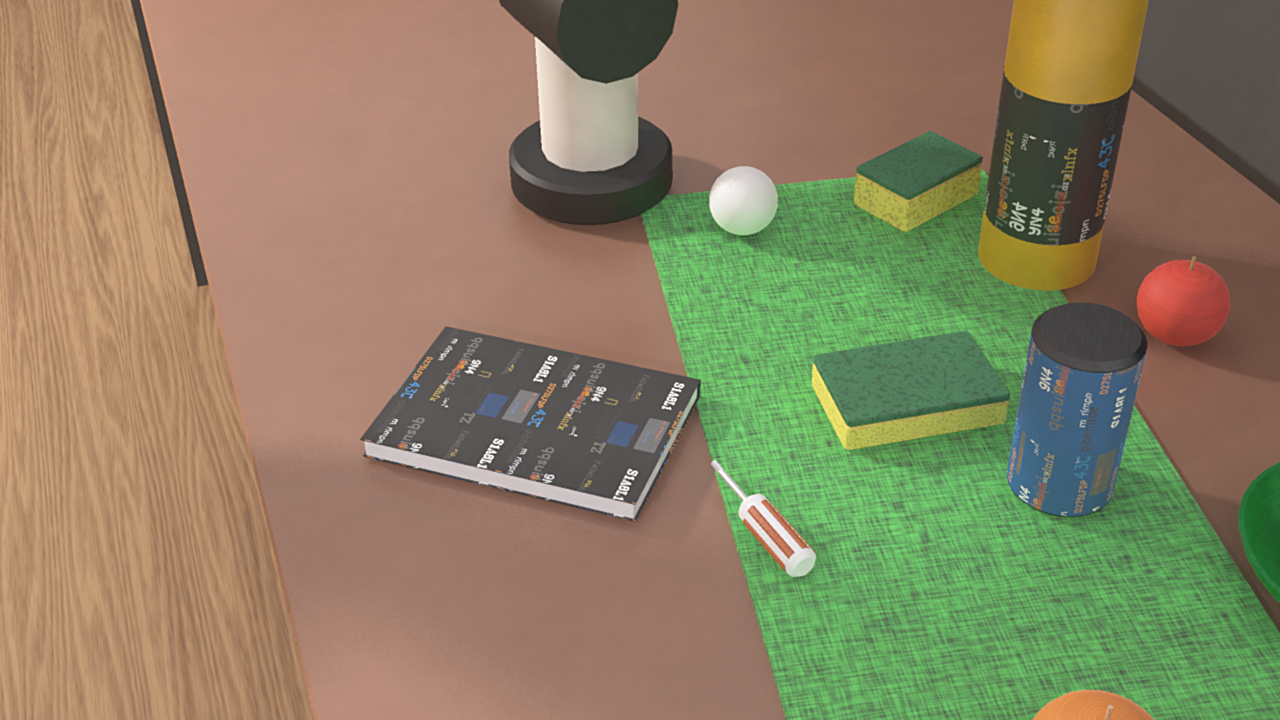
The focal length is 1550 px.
Input: Work out how far the sponge located at (917, 180) is from the camera's viewpoint. Measure in centimeters. Return JSON.
Output: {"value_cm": 120}
Input: I'm trying to tell which is farther from the camera, the ball located at (743, 200) or the book located at (535, 422). Return JSON.
Output: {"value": "ball"}
Input: Is the screwdriver located at (772, 530) less than 200 centimetres from the camera? Return JSON.
Output: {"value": true}
Input: Depth check: which is nearer the camera, the spot at (467, 156) or the spot at (1098, 116)? Return JSON.
Output: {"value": "spot at (1098, 116)"}
Input: Based on this photo, what's the distance between the sponge located at (917, 180) and the screwdriver located at (772, 530)? Measure in centimeters. Return JSON.
Output: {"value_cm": 39}
Input: The spot at (934, 157): more than 160 centimetres from the lens or not? Return JSON.
Output: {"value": false}
